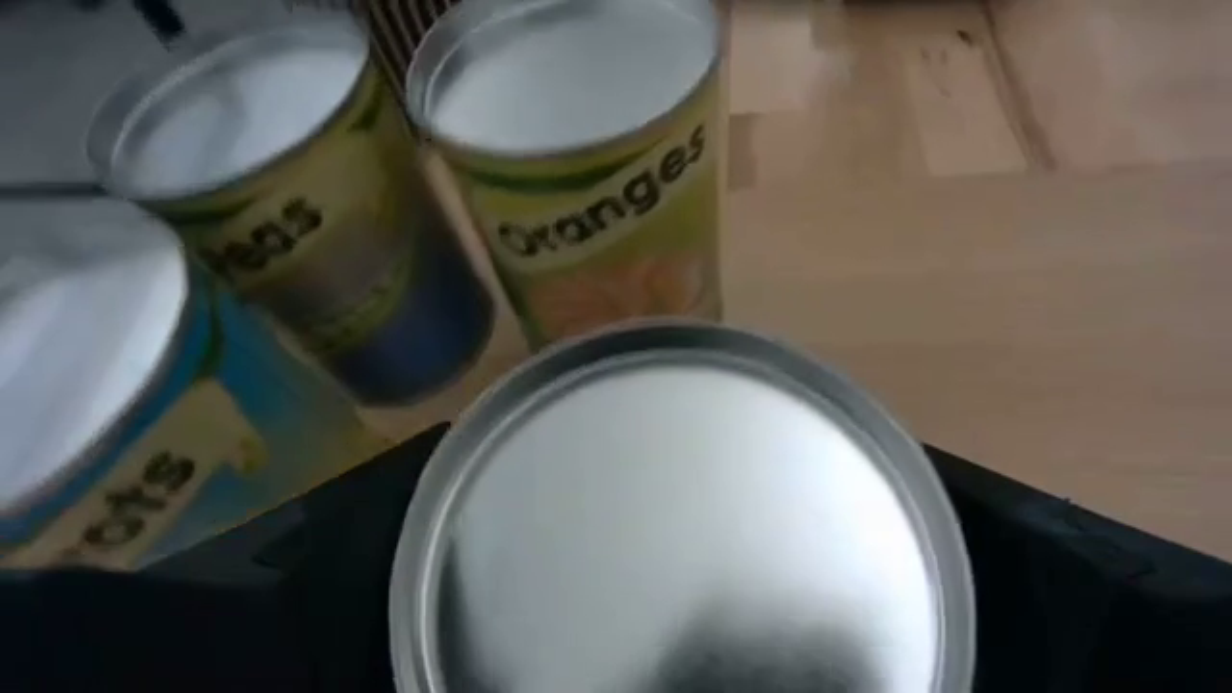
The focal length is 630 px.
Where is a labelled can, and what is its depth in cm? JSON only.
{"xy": [251, 141], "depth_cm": 13.0}
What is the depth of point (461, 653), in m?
0.068
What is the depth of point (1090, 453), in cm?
16.5
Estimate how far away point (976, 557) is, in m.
0.078
